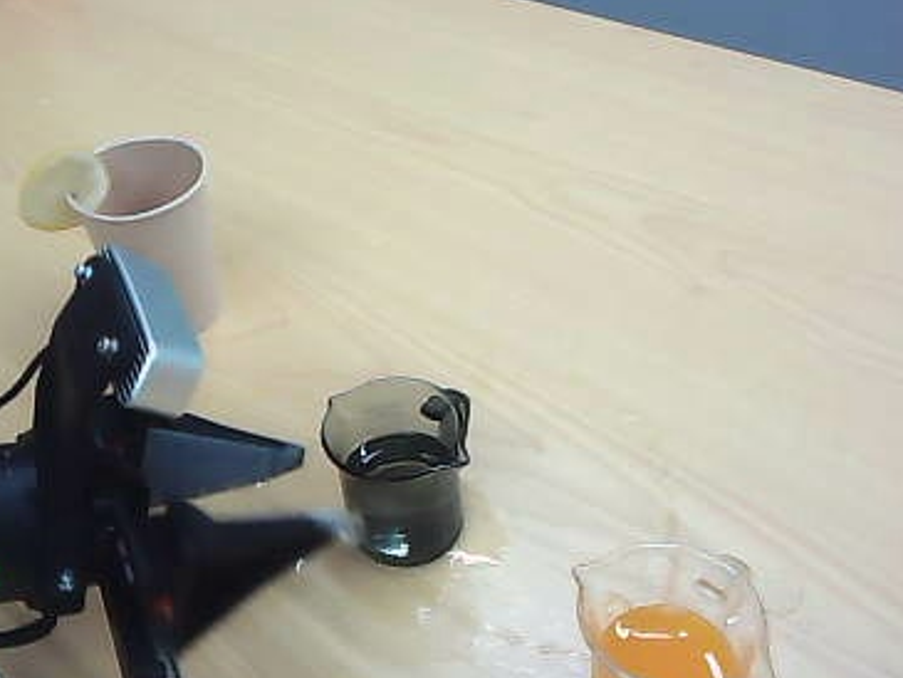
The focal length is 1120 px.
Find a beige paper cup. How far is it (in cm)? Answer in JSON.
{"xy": [152, 221], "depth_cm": 55.2}
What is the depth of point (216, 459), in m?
0.430
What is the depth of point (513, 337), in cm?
57.7
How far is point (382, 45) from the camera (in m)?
0.839
